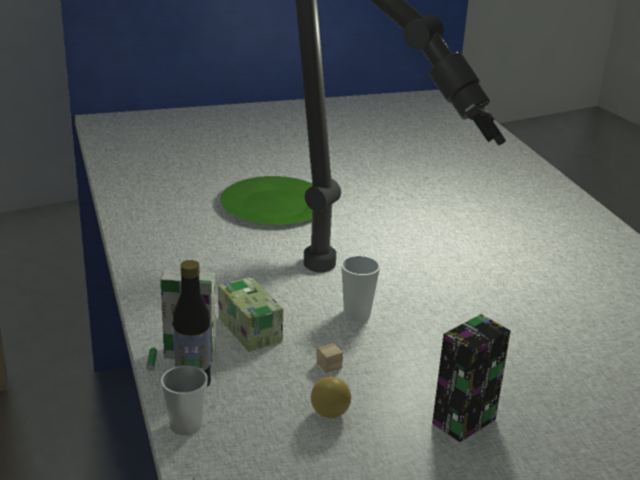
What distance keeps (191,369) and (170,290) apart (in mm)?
163

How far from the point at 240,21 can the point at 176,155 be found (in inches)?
19.23

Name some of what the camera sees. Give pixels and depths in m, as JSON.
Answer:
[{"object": "bottle", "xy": [192, 322], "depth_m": 1.506}, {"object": "cup", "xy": [185, 404], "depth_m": 1.437}]

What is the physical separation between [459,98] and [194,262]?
1.768ft

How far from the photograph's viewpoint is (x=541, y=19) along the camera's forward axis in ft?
16.471

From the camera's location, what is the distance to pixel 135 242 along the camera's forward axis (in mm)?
2016

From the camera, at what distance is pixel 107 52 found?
259.1 cm

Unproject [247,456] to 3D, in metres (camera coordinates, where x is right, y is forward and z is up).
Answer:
(-0.112, 1.440, -0.333)

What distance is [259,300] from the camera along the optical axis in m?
1.698

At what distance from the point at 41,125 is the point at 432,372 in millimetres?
2762

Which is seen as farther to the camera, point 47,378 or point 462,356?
point 47,378

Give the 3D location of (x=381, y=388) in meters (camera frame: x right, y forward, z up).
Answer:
(0.105, 1.603, -0.254)

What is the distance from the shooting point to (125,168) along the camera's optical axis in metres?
2.346

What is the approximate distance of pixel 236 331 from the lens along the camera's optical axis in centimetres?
170.8

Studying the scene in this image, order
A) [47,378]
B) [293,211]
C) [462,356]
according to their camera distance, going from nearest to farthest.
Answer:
[462,356] → [293,211] → [47,378]

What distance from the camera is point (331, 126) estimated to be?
265.3 centimetres

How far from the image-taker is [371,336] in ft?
5.709

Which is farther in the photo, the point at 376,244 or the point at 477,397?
the point at 376,244
